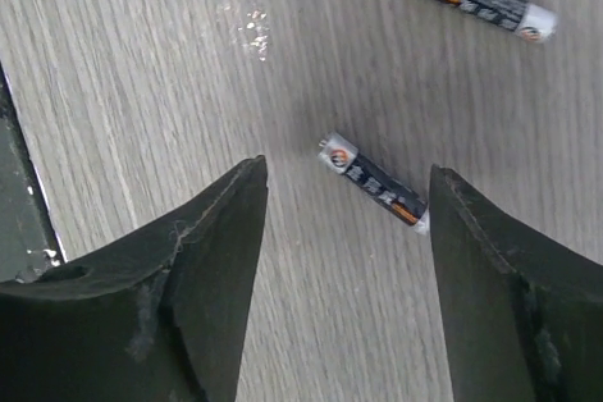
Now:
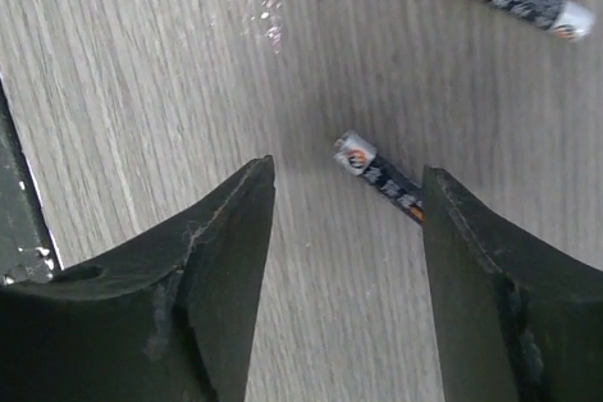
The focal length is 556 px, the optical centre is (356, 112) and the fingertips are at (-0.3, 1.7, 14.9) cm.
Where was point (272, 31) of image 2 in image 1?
[257, 40]
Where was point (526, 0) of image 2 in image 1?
[492, 4]
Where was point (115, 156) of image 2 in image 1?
[116, 161]
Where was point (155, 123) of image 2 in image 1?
[152, 129]
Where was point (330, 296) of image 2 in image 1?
[321, 292]
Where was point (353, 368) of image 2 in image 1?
[346, 363]
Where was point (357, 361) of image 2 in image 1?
[349, 357]
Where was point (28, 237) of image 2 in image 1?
[37, 240]
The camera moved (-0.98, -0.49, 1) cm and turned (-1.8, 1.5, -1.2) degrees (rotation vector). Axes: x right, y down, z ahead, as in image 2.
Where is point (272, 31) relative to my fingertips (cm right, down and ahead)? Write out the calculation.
In image 1: (257, 40)
Lens distortion: small
With the camera's turn undone = (257, 40) rotated by (1.8, -1.5, 1.2) degrees = (243, 20)
Disparity in x = 243 - 272 = -29 px
Pixels from centre = 243 - 356 = -113 px
Depth = (focal length · move right - pixels from centre · move ahead) / disparity = (556 · (-0.98) - (-113) · 1) / (-29) = (-544.88 - (-113)) / (-29) = -431.88 / (-29) = 14.9 cm
Right of the camera = (x - centre x) · depth / focal length = (272 - 356) · 14.9 / 556 = -2.3 cm
Down from the camera = (y - centre y) · depth / focal length = (31 - 112) · 14.9 / 556 = -2.2 cm
From the fingertips = (right, down, depth) - fingertips = (-2.3, -2.2, 14.9) - (-0.3, 1.7, 14.9) = (-2.0, -3.9, 0.0) cm
Is that point where the fingertips would close? no
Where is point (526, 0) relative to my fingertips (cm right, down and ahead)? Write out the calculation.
In image 1: (492, 4)
Lens distortion: small
With the camera's turn undone = (492, 4) rotated by (1.8, -1.5, 1.2) degrees = (480, -11)
Disparity in x = 480 - 526 = -46 px
Pixels from centre = 480 - 356 = 124 px
Depth = (focal length · move right - pixels from centre · move ahead) / disparity = (556 · (-0.98) - 124 · 1) / (-46) = (-544.88 - 124) / (-46) = -668.88 / (-46) = 14.5 cm
Right of the camera = (x - centre x) · depth / focal length = (526 - 356) · 14.5 / 556 = 4.4 cm
Down from the camera = (y - centre y) · depth / focal length = (0 - 112) · 14.5 / 556 = -2.9 cm
From the fingertips = (right, down, depth) - fingertips = (4.4, -2.9, 14.5) - (-0.3, 1.7, 14.9) = (4.7, -4.6, -0.4) cm
Is that point where the fingertips would close? no
